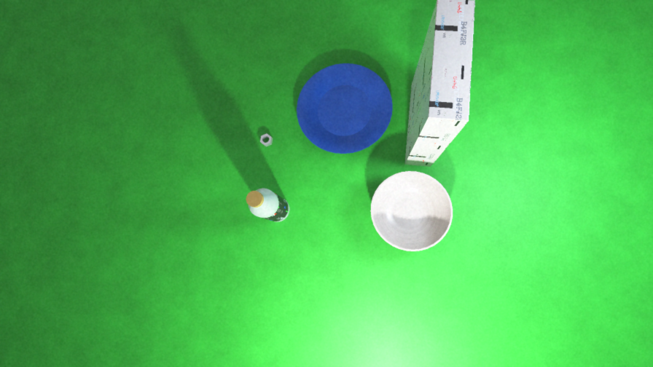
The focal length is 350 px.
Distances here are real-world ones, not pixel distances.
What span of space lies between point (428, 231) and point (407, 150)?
0.605 feet

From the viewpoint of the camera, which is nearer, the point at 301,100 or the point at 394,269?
the point at 394,269

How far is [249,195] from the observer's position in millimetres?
638

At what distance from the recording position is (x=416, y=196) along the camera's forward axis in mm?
778

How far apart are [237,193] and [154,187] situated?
0.215 m

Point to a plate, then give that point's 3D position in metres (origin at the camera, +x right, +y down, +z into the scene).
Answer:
(344, 108), at (0.043, -0.181, 0.836)

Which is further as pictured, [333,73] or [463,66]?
[333,73]

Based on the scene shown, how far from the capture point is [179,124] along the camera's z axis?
87.8cm

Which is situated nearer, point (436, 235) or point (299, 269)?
point (436, 235)

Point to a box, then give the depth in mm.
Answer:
(441, 82), 522 mm

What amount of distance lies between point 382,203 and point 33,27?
109.5cm

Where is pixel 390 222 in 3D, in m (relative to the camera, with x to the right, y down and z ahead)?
(0.144, 0.087, 0.773)

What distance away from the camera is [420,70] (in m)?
0.672

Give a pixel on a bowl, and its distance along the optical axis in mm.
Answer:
[411,211], 775 mm

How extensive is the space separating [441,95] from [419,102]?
0.409 ft

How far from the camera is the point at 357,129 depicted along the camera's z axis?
32.42 inches

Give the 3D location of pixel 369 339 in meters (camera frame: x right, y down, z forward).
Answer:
(0.093, 0.334, 0.738)

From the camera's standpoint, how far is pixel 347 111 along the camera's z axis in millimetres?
834

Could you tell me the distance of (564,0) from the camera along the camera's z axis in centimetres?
83.4

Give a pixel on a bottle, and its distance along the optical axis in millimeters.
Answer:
(267, 204), 664 millimeters

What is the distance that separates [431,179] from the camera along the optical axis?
2.405ft
